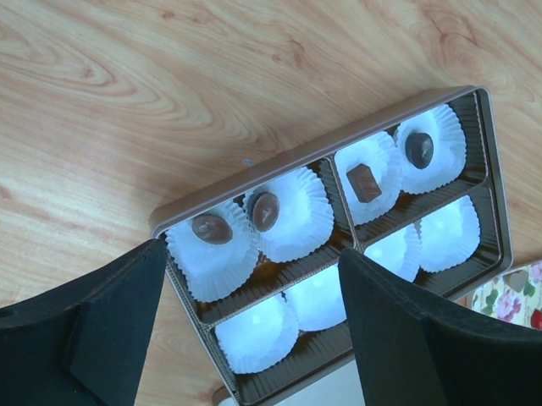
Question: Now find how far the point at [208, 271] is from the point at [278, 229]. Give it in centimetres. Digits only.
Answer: 7

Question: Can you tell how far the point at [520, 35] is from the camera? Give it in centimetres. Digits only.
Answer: 40

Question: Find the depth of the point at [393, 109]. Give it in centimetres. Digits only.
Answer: 35

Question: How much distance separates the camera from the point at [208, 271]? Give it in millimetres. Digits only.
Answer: 332

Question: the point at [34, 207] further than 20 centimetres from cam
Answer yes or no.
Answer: yes

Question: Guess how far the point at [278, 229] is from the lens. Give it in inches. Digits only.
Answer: 14

